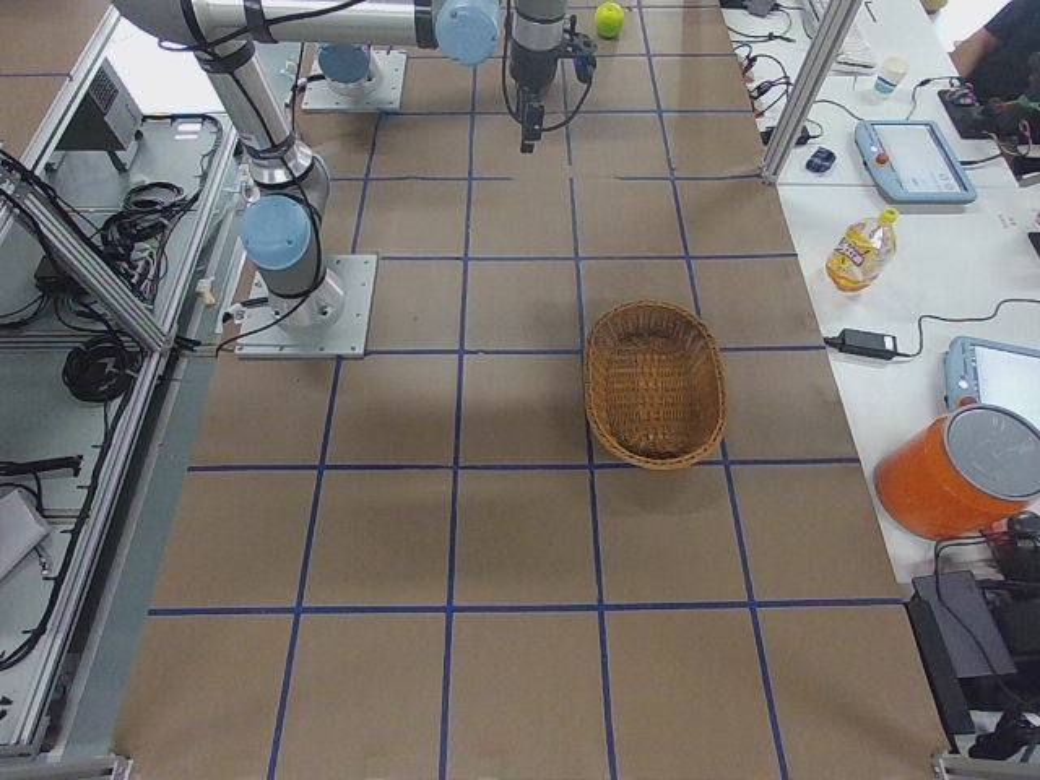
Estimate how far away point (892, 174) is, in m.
1.48
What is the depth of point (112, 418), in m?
1.85
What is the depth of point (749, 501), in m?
1.03
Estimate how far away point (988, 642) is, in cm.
89.9
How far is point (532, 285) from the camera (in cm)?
126.7
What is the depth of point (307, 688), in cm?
89.0
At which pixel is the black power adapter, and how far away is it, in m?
(866, 343), 1.253 m
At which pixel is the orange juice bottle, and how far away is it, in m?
(865, 251), 1.261 m
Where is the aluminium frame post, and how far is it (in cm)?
(832, 38), 110.6 cm
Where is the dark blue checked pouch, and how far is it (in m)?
(823, 158), 1.523 m
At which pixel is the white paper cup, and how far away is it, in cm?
(896, 70), 164.1 cm
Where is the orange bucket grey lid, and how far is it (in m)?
(967, 470), 0.917 m
